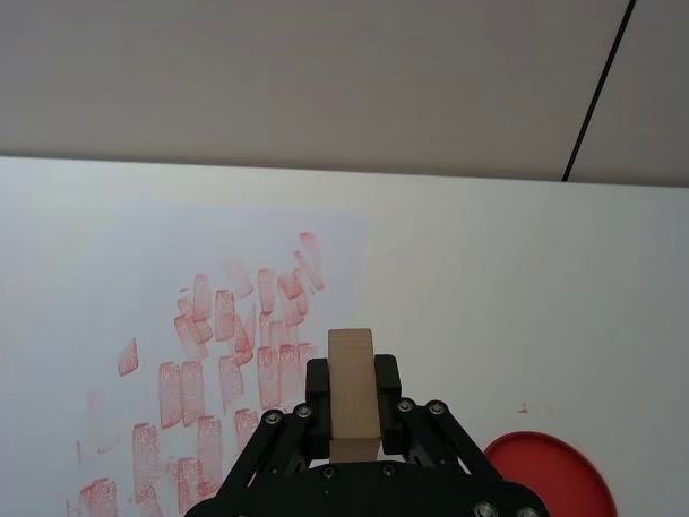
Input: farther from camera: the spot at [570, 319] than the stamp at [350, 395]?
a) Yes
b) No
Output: a)
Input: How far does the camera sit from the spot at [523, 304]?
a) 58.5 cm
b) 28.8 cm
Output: b)
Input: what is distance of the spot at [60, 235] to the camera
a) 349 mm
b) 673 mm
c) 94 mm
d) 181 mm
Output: a)
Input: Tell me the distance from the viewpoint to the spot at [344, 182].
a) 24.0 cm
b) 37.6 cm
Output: b)
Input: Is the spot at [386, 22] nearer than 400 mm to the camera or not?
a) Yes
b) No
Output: a)
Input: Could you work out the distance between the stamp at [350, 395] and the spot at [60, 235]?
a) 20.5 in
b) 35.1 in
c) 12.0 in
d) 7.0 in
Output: c)
